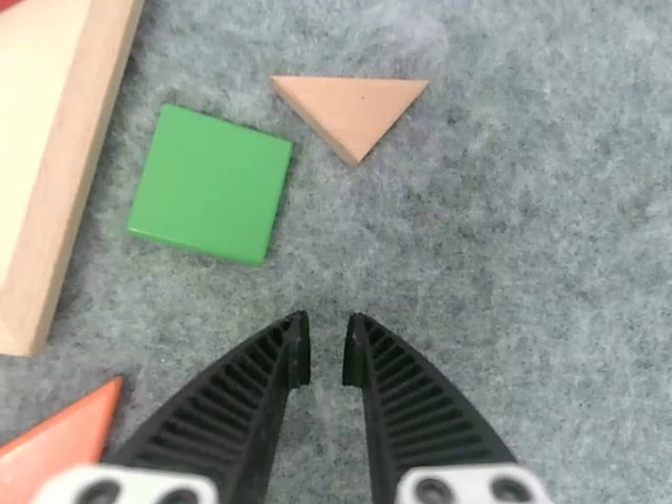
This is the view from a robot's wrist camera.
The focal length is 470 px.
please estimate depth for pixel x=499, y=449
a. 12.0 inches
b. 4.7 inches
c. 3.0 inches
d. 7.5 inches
c.
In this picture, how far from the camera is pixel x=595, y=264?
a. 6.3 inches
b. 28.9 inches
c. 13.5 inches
a.
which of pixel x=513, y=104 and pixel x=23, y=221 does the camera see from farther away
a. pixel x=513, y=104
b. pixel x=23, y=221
a.
